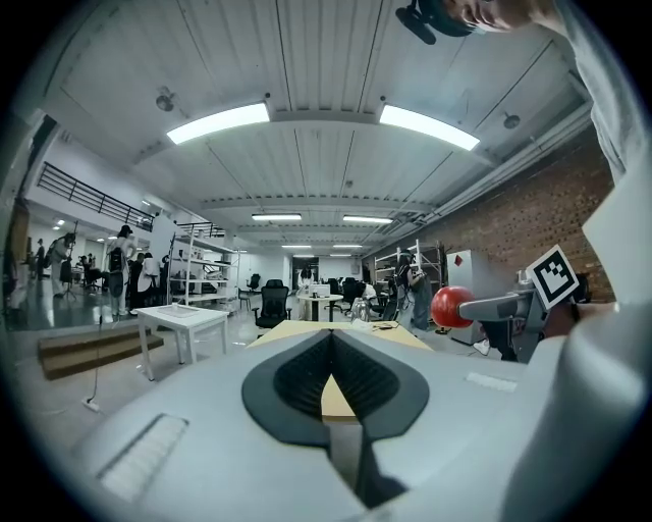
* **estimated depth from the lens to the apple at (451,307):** 0.196 m
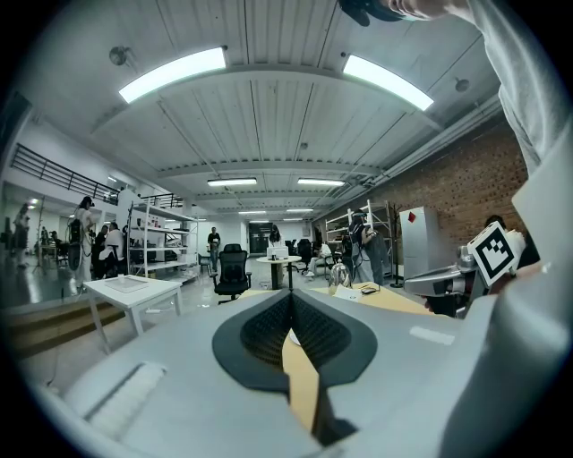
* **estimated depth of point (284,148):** 2.408 m
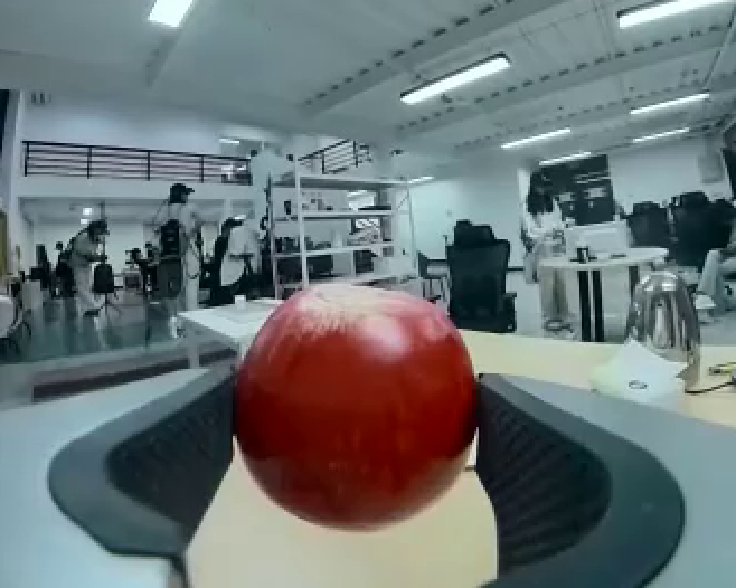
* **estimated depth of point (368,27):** 2.243 m
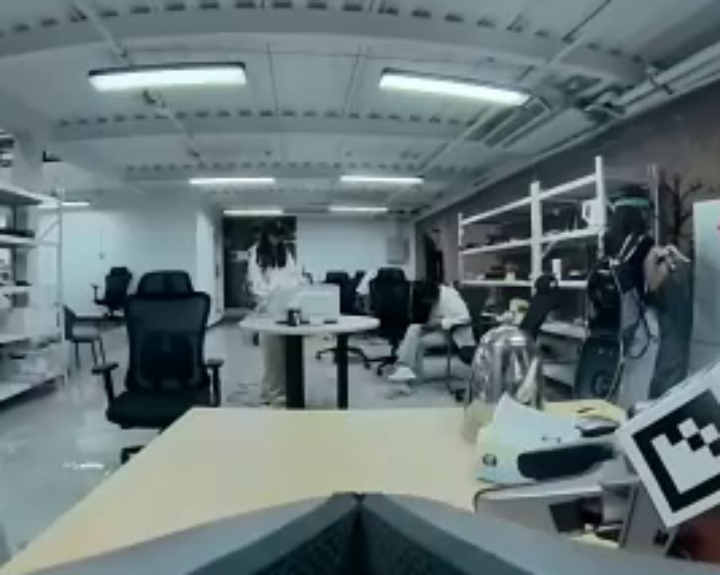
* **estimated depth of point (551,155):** 4.473 m
